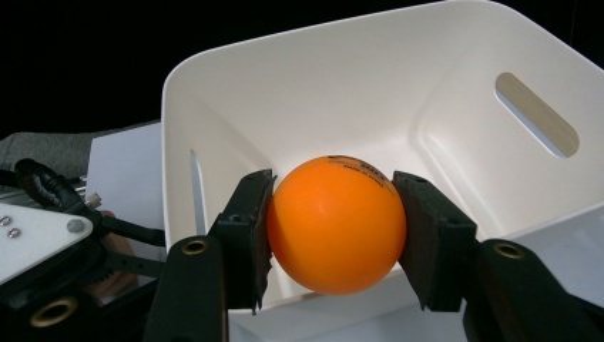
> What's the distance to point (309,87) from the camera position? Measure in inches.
10.6 in
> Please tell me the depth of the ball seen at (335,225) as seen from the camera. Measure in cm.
6.7 cm
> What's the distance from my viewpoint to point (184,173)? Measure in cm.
18.5 cm
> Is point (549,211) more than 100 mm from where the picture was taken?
yep
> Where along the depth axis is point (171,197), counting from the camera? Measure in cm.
15.4 cm
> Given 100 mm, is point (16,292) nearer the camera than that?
nope
